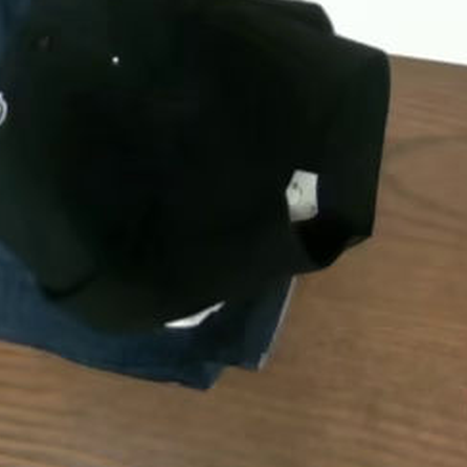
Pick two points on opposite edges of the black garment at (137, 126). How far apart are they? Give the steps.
Real size ≈ 22.3 cm
Edge pixels: (5, 51), (346, 246)
Size in pixels = √((346 - 5)² + (246 - 51)²) = 393 px
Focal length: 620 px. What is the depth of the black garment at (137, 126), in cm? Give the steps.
Depth = focal length · real size / size in pixels = 620 · 22.3 / 393 = 35.2 cm
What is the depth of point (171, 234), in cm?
32.9
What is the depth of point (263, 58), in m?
0.35
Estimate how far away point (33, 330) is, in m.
0.37
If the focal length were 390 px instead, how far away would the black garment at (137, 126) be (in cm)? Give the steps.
Depth = focal length · real size / size in pixels = 390 · 22.3 / 393 = 22.1 cm
